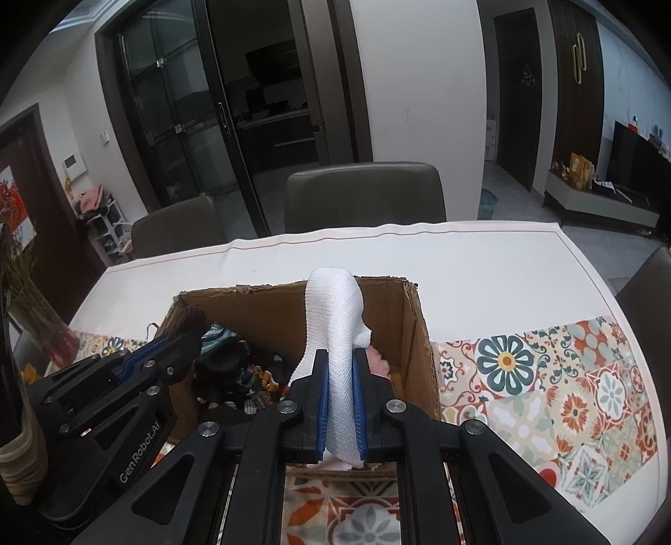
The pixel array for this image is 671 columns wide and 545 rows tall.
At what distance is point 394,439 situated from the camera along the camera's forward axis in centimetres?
6.7

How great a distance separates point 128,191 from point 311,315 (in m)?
2.054

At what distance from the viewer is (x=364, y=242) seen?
51.5 cm

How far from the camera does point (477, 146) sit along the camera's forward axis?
3.418 ft

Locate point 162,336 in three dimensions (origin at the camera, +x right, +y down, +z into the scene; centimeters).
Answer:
(-11.7, 3.1, 14.0)

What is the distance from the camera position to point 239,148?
1.252 meters

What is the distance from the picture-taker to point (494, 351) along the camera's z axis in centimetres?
30.0

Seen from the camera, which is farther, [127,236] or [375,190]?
[127,236]

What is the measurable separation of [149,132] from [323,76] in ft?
3.879

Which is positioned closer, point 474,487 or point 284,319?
point 474,487

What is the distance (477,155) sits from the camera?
1080 millimetres

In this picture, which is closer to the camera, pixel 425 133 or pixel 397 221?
pixel 397 221

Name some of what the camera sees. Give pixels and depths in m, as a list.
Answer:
- white cloth [335, 318]: 0.128 m

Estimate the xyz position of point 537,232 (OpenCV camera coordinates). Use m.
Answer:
(0.468, -0.135, 0.469)

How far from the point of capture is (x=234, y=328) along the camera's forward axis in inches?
10.44

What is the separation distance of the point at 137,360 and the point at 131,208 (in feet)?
6.745

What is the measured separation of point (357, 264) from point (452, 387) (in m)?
0.274

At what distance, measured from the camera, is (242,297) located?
0.233 m
